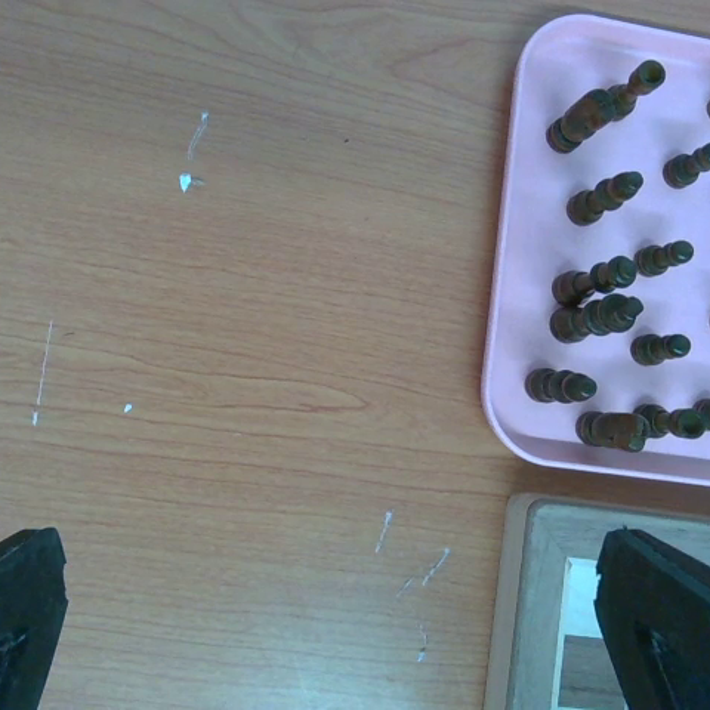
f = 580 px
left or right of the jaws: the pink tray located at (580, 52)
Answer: Right, I think.
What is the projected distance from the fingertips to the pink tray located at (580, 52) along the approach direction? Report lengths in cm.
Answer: Looks like 25.5 cm.
